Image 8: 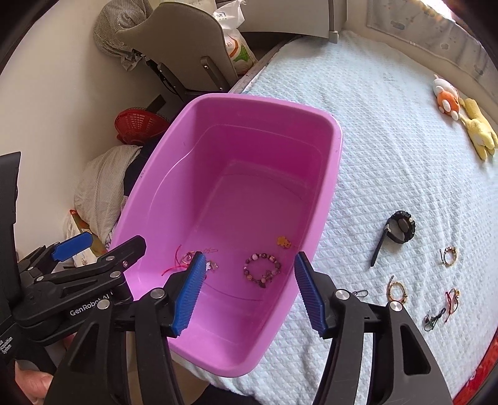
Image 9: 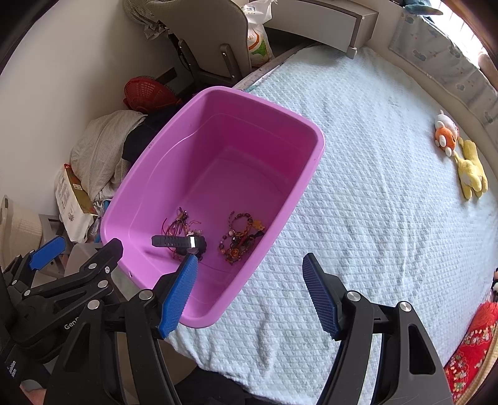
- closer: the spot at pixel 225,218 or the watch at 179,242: the watch at 179,242
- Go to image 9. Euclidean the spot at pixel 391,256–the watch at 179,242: 50.0 cm
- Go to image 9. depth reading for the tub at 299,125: 28.1 cm
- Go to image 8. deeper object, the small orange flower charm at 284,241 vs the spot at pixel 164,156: the small orange flower charm at 284,241
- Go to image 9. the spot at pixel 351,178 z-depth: 43.5 cm
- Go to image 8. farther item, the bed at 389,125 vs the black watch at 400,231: the bed
